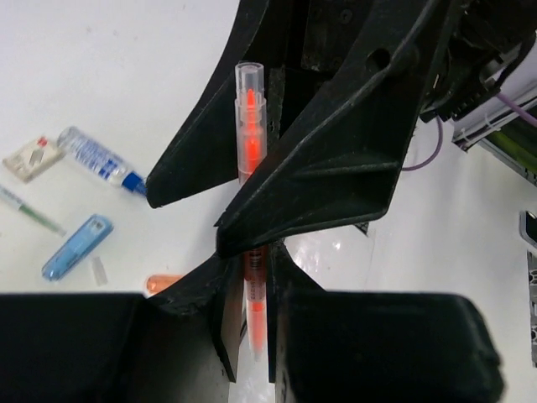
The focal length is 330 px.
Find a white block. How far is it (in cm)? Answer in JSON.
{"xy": [33, 157], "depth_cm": 38.0}
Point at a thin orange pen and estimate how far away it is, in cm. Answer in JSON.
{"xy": [249, 127], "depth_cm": 10.6}
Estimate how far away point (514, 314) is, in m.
0.611
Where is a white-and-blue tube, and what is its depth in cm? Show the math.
Position in the image: (99, 159)
Edges: (96, 174), (112, 151)
Size in the image = sqrt((112 - 96)**2 + (174 - 151)**2) = 28 px
Actual size ~ 3.4 cm
Depth = focal length * actual size / size in the image = 330 * 3.4 / 28 = 40.1 cm
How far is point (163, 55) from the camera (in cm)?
52.9
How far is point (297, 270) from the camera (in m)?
0.097
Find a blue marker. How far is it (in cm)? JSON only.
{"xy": [77, 245], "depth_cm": 36.4}
